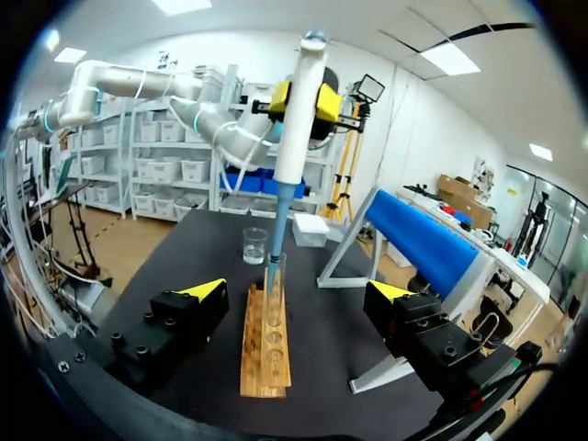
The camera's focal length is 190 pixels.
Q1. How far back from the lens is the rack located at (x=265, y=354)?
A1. Maybe 200 mm.

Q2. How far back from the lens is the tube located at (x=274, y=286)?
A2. Maybe 218 mm.

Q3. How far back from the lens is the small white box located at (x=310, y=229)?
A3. Maybe 625 mm.

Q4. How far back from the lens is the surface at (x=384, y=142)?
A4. Maybe 2338 mm.

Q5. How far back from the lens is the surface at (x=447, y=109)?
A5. Maybe 2203 mm.

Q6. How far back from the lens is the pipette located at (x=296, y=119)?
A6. Maybe 143 mm.

